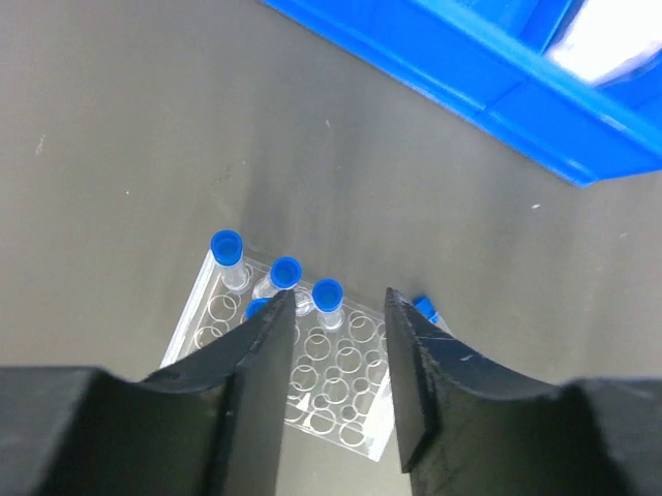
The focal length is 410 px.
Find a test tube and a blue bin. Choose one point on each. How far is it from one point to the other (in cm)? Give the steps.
Test tube: at (327, 291), depth ≈ 16.9 cm
Blue bin: at (472, 57), depth ≈ 19.5 cm
Offset in the image plane ≈ 13.1 cm
Depth offset = 19.5 - 16.9 = 2.6 cm
Distance = sqrt(offset in the image plane^2 + depth offset^2) = sqrt(13.1^2 + 2.6^2) = 13.4 cm
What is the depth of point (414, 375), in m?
0.08
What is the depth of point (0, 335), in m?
0.25
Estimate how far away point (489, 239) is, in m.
0.26
